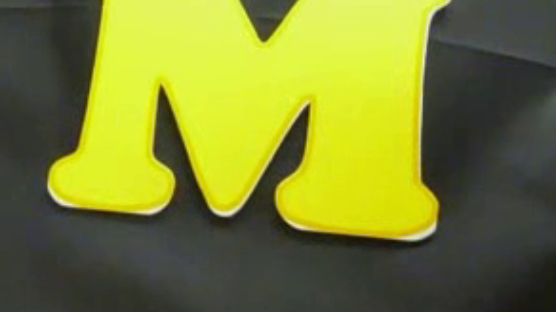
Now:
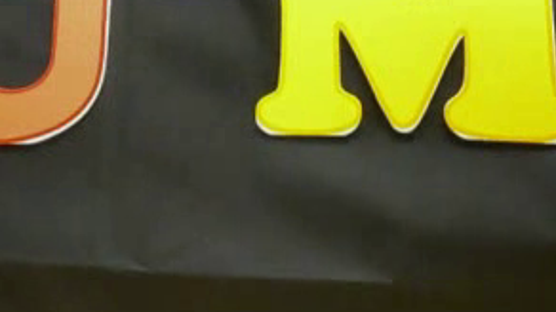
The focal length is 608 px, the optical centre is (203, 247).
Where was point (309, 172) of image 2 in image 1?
[103, 255]
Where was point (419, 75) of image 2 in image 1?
[250, 146]
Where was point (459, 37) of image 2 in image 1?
[305, 104]
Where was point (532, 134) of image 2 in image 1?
[379, 227]
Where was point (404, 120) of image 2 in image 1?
[225, 201]
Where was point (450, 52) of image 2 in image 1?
[291, 121]
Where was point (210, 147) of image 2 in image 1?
out of view
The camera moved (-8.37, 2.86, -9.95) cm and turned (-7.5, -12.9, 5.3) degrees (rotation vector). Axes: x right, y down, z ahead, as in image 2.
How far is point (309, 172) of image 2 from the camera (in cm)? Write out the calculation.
Same point in image 1: (103, 255)
Lens distortion: too large to triangulate
Depth ≈ 60.8 cm
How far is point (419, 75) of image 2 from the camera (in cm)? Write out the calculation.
Same point in image 1: (250, 146)
Lens distortion: too large to triangulate
Depth ≈ 57.0 cm
